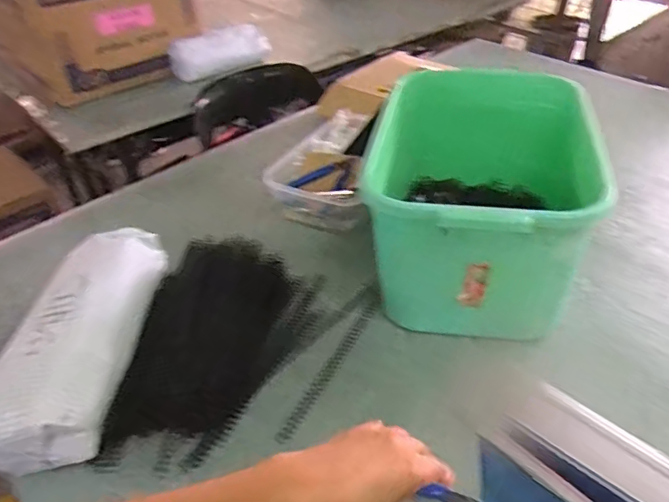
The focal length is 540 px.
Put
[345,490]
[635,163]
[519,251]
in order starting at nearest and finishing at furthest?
[345,490] < [519,251] < [635,163]

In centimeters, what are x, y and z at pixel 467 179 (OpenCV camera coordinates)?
(20.3, -10.8, 79.3)

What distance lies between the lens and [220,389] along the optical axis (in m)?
0.64

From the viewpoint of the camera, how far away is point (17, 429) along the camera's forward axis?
0.47m

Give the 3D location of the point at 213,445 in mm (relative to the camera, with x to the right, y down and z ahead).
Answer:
(-113, 185, 530)

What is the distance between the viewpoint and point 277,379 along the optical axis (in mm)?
578

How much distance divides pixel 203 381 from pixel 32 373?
0.17m

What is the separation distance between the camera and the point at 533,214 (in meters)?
0.46

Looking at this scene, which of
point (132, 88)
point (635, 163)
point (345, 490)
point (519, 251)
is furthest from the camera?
point (132, 88)

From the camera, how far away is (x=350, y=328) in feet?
2.04

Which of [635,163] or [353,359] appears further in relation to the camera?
[635,163]

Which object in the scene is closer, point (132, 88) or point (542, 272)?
point (542, 272)

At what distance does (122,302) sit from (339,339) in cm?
23.5

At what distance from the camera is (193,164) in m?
0.98

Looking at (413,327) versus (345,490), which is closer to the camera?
(345,490)

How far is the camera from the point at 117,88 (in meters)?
1.66

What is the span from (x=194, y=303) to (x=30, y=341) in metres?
0.15

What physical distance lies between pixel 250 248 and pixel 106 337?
177 millimetres

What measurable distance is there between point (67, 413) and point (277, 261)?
0.27m

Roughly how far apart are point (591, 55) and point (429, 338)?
2346 mm

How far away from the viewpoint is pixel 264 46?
1749 mm

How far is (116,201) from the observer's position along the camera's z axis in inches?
37.22

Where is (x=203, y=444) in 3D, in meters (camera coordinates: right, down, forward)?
(-0.123, 0.185, 0.532)
